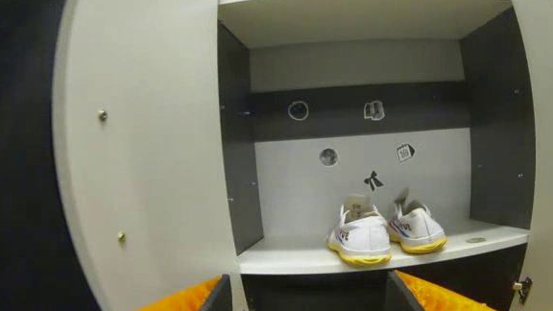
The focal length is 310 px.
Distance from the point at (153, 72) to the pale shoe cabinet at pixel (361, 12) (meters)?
0.372 meters
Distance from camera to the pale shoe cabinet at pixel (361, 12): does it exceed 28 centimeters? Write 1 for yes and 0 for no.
1
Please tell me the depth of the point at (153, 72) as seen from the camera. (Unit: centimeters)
24.5 centimeters
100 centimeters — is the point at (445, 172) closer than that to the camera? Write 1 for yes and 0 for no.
1
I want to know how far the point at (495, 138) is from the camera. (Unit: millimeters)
464 millimeters
